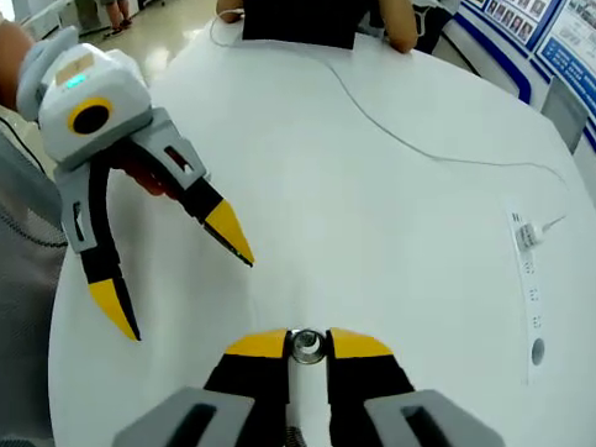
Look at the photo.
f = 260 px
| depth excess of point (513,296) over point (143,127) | 10 cm |
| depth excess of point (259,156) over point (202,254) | 6 cm |
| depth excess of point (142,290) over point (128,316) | 6 cm |
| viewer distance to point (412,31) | 42 cm |
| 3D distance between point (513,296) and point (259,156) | 37 cm |
